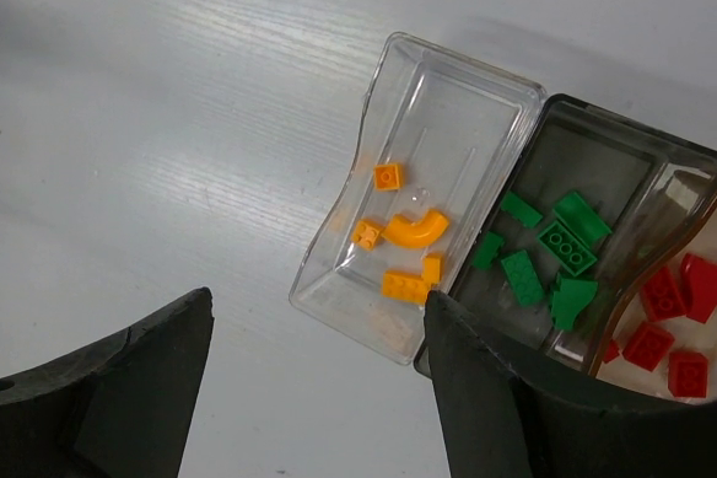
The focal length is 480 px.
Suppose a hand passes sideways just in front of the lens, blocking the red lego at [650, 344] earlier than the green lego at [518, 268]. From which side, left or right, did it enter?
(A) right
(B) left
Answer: A
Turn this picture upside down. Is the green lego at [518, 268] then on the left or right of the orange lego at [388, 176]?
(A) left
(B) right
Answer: A
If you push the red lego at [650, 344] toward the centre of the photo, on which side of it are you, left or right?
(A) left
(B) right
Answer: B
